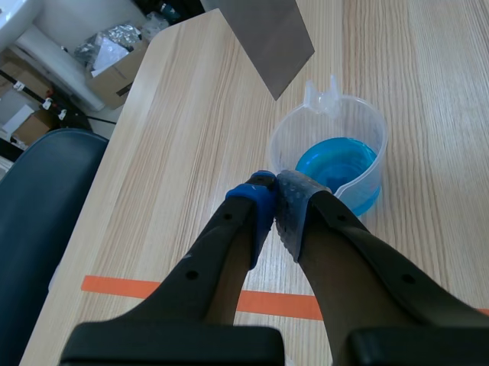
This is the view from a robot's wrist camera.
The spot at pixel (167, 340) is 23.9 cm above the work surface.
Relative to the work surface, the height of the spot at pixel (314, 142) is 4.6 cm.
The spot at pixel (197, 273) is 22.1 cm above the work surface.
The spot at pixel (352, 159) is 3.2 cm above the work surface.
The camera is 27.9 cm above the work surface.
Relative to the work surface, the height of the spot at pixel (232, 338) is 23.5 cm.
